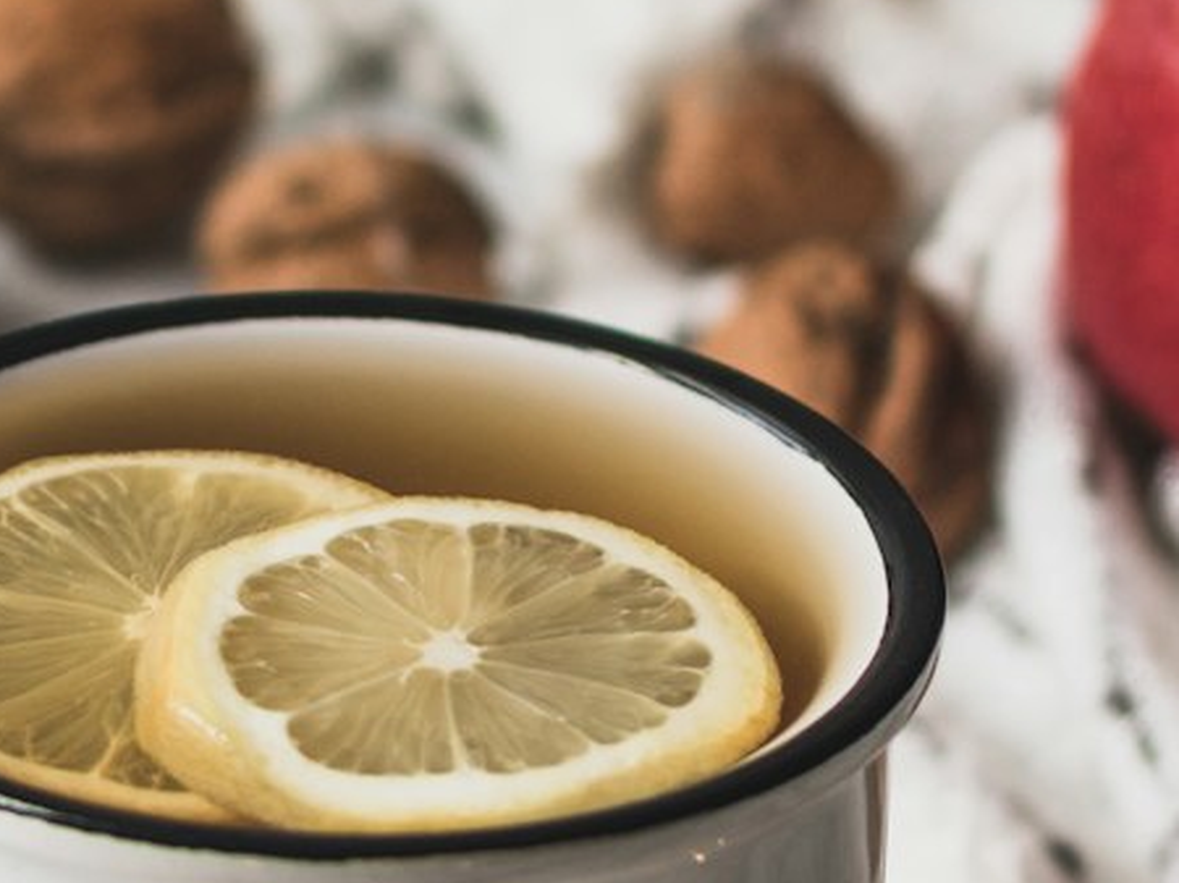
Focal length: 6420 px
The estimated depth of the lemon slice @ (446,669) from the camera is 0.52 meters.
